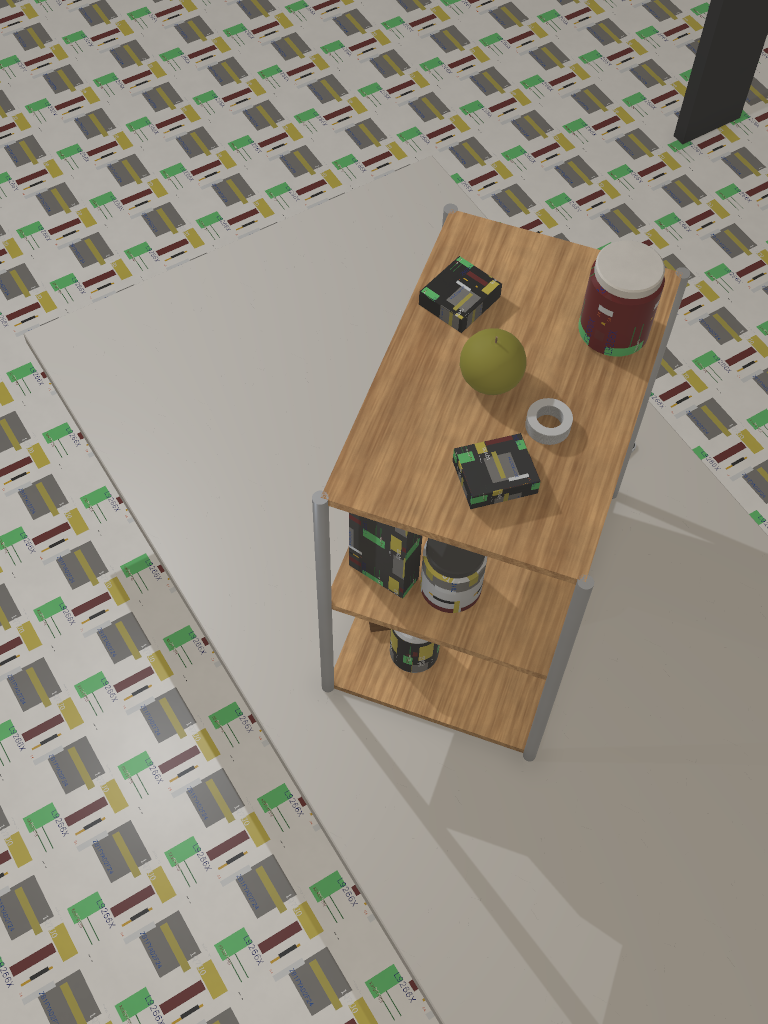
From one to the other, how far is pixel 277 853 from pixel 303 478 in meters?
0.808

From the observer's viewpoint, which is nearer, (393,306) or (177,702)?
(393,306)

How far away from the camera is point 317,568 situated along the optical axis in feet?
5.308

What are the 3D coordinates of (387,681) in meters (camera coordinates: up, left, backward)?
(-0.252, -0.005, -1.940)

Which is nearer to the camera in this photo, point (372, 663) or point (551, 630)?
point (551, 630)

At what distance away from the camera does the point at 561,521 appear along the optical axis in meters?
1.477

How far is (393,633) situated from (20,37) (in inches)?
101.96

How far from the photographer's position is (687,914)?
5.856ft

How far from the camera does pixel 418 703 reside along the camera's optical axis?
1.923 m

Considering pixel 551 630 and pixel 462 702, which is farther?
pixel 462 702

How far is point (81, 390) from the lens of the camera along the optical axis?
221.8cm

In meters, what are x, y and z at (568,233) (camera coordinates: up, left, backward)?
(0.716, -0.474, -3.353)

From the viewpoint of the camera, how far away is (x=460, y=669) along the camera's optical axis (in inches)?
76.86

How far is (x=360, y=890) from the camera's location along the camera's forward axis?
5.924 ft

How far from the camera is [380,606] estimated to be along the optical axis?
171.0 centimetres

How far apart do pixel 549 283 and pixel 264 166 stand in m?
1.973

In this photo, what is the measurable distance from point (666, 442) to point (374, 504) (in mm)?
862

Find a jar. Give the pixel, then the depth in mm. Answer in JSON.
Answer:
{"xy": [621, 298], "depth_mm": 1509}
